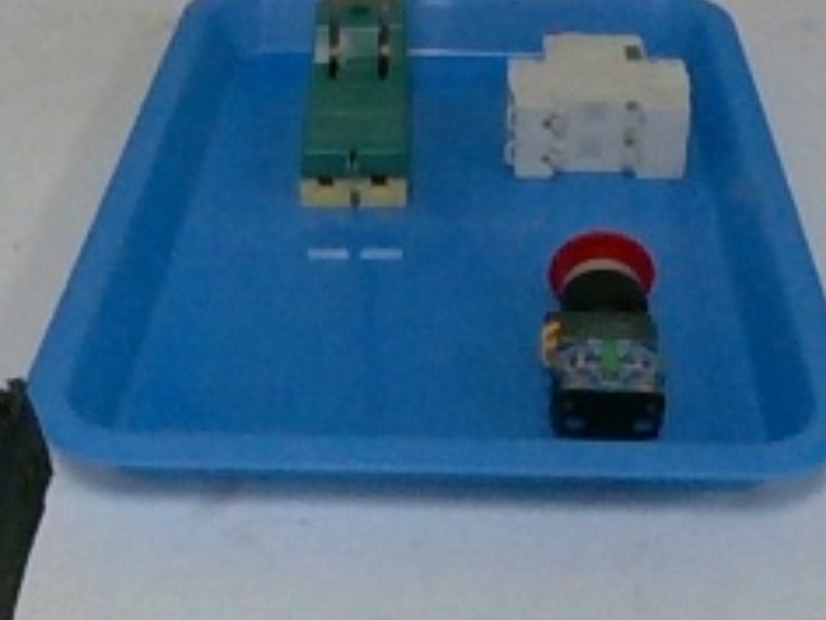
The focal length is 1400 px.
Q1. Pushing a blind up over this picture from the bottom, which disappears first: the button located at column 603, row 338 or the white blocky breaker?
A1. the button

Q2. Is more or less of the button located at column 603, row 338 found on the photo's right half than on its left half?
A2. more

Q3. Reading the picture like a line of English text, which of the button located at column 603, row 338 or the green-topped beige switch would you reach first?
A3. the green-topped beige switch

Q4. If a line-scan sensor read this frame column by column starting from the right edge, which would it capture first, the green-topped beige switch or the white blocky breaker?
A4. the white blocky breaker

